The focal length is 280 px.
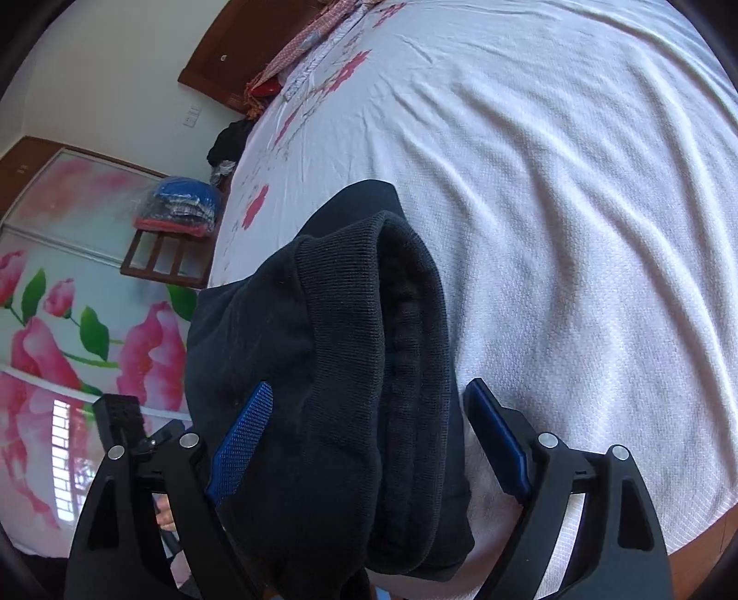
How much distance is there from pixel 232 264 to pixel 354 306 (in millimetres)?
450

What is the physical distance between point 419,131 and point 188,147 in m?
2.136

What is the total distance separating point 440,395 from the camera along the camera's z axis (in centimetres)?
10.1

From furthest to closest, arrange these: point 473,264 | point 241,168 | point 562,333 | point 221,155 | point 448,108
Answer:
point 221,155
point 241,168
point 448,108
point 473,264
point 562,333

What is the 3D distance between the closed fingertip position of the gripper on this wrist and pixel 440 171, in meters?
0.126

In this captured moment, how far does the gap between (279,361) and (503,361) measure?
0.100 meters

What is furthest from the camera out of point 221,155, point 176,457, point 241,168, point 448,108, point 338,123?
point 221,155

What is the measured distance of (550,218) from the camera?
0.321ft

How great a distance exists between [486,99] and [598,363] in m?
0.163

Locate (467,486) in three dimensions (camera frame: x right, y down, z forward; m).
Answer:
(0.040, 0.073, 0.096)

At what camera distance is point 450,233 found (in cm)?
13.7

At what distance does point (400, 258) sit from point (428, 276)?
1.3 centimetres

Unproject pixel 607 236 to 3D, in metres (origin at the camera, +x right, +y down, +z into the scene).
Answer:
(0.092, -0.028, 0.079)

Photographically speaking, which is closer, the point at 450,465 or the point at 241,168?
the point at 450,465

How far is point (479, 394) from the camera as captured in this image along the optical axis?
3.76 inches

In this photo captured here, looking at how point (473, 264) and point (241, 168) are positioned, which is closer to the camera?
point (473, 264)

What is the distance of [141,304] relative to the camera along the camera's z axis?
1.180 meters

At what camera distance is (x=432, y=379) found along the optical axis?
10.3cm

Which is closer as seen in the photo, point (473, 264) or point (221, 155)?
point (473, 264)

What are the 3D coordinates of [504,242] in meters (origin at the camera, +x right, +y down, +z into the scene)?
(0.060, -0.030, 0.114)

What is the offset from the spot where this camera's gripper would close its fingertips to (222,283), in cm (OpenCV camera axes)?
(-28.5, -8.7, 36.9)

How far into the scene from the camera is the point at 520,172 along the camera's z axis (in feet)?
0.363

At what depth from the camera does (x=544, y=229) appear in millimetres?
100

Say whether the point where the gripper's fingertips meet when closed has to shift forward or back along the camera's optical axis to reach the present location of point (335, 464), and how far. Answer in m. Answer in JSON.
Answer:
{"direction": "back", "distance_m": 0.031}

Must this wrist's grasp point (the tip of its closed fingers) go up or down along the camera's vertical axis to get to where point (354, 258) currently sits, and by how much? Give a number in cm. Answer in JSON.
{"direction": "up", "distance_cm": 5.4}

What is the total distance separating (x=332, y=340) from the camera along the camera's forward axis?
10.9 centimetres

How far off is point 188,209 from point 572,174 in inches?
57.62
